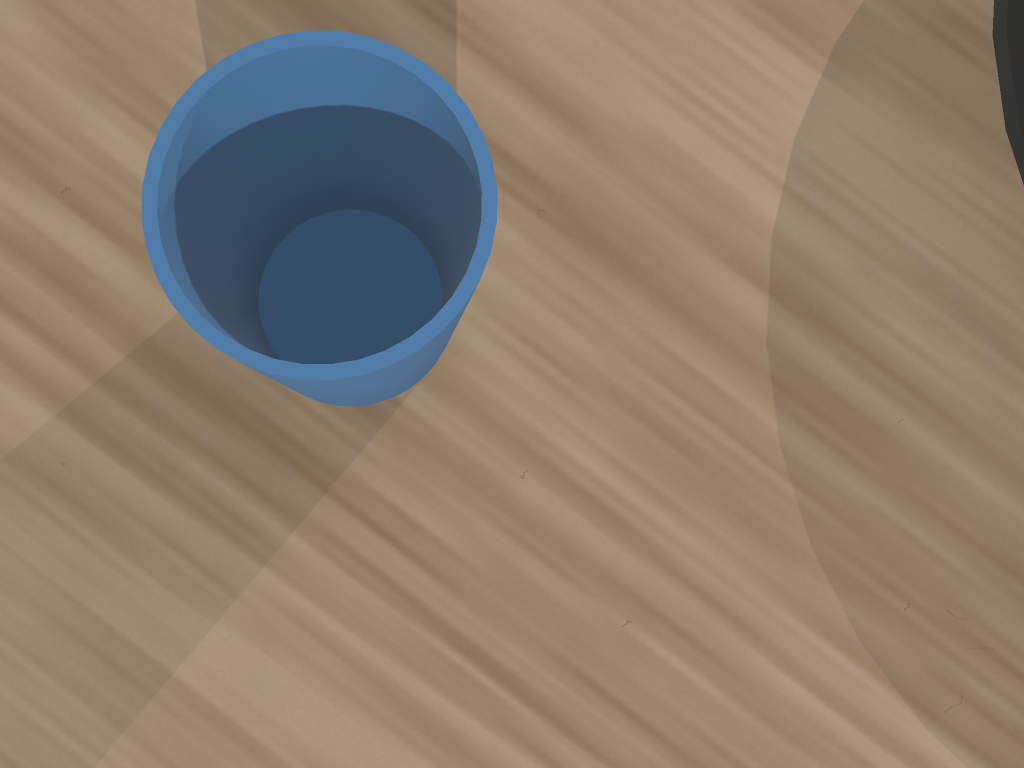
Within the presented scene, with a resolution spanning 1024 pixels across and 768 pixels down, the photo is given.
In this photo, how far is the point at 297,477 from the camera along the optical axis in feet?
2.293

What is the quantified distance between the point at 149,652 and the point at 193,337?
72 millimetres

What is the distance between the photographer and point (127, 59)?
0.712m

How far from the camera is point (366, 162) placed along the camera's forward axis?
2.186 ft

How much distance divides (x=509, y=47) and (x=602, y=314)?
6.6 cm

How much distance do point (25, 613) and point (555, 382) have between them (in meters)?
0.130

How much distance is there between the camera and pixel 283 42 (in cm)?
59.5

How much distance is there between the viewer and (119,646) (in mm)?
694

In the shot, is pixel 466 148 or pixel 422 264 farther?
pixel 422 264

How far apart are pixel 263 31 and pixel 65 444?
105 millimetres

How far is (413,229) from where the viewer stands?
27.52 inches

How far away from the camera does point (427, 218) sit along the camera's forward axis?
67.9 cm

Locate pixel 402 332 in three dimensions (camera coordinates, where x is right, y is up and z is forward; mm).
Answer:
(-25, 12, 699)

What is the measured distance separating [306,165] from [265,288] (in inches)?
1.75

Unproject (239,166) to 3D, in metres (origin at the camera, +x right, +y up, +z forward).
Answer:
(-0.057, 0.045, 0.641)

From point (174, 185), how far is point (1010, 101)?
0.185 metres

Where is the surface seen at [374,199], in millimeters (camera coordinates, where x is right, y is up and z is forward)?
(-31, 41, 693)

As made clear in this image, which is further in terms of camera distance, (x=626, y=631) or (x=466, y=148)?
(x=626, y=631)

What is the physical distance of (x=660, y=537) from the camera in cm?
69.7

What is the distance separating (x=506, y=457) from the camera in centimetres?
70.0
